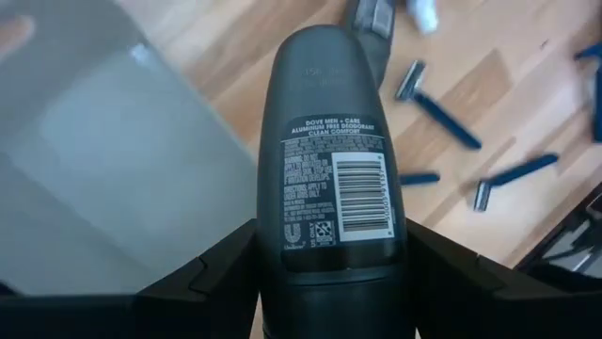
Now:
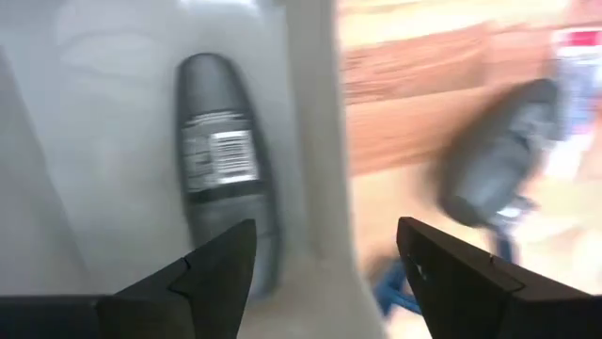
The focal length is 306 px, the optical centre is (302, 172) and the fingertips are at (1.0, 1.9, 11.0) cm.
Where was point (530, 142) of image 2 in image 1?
[380, 31]
